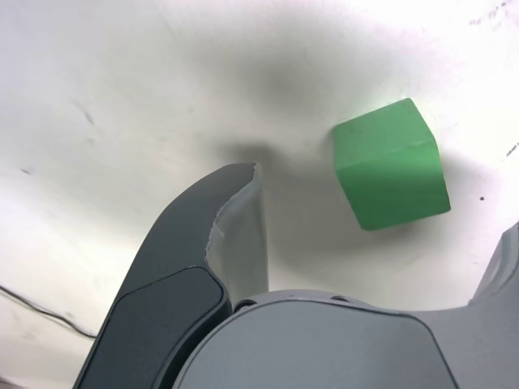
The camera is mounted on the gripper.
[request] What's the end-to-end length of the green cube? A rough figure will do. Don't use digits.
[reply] five centimetres
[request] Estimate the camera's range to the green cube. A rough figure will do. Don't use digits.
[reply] thirteen centimetres
